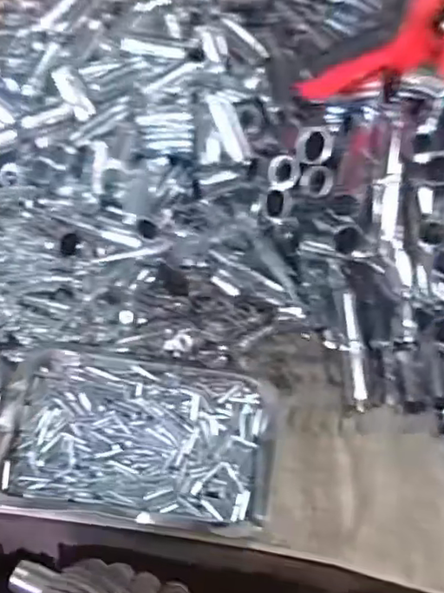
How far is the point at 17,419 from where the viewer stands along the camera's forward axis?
0.510 metres

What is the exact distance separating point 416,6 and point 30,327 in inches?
19.30

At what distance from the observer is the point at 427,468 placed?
535 millimetres

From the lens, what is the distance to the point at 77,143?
26.93 inches

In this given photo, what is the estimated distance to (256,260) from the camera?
658 millimetres

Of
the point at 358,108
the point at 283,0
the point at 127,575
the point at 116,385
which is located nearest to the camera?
the point at 127,575

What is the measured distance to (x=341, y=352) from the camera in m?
0.613

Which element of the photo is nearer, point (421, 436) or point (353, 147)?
point (421, 436)

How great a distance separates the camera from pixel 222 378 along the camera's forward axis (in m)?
0.565

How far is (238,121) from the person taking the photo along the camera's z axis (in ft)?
2.200

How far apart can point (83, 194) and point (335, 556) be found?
0.473 meters

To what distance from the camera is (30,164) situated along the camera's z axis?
2.216 feet

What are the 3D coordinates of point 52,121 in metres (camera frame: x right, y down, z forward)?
(-0.197, -0.188, 0.692)

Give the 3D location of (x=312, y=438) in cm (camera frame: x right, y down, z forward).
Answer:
(8.8, 14.2, 55.5)

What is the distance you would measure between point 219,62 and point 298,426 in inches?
16.36

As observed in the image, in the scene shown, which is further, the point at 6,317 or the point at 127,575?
the point at 6,317

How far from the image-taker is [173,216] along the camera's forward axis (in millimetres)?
665

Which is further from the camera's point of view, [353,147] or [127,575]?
[353,147]

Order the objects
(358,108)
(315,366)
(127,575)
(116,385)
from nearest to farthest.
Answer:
(127,575)
(116,385)
(315,366)
(358,108)

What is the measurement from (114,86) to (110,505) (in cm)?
49.6

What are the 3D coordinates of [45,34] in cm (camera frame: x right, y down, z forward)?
(-21.7, -29.7, 75.2)

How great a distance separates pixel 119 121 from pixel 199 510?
0.451 metres

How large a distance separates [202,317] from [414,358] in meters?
0.218
